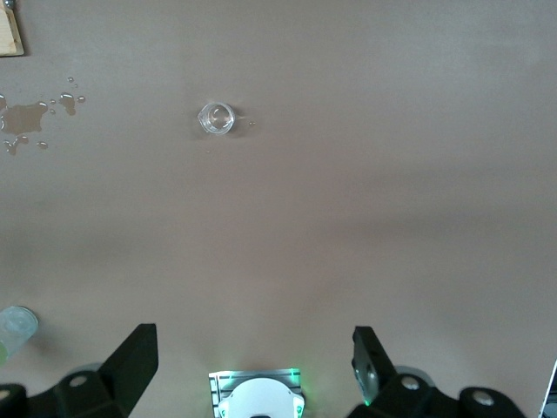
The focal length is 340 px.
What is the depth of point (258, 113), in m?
0.557
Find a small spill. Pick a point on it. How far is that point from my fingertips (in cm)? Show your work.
Where the fingertips would meet: pixel (258, 333), depth ~ 16.4 cm
Small spill: pixel (66, 100), depth ~ 53.7 cm
Ahead = object depth - fingertip depth = 53.7 - 16.4 = 37.3 cm
Right of the fingertips ~ -33.4 cm
Down from the fingertips ~ -23.7 cm
Distance = sqrt(ahead**2 + right**2 + down**2) = sqrt(37.3**2 + (-33.4)**2 + (-23.7)**2) = 55.4 cm
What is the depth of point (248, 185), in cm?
59.4
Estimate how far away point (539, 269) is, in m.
0.676
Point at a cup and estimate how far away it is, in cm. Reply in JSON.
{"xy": [18, 321], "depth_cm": 63.3}
